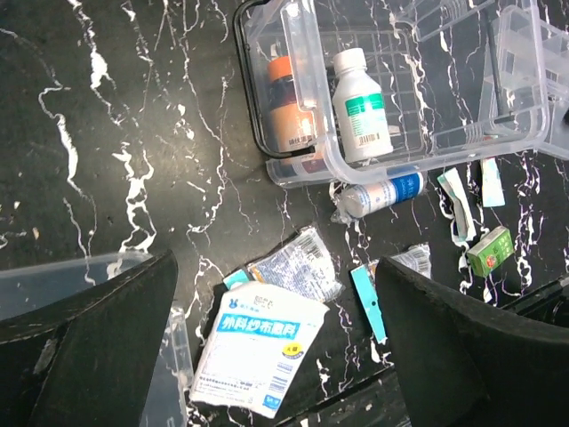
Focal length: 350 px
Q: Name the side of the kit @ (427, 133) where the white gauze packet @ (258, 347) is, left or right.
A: Left
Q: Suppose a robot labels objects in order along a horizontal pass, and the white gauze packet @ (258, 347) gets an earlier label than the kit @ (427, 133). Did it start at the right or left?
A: Left
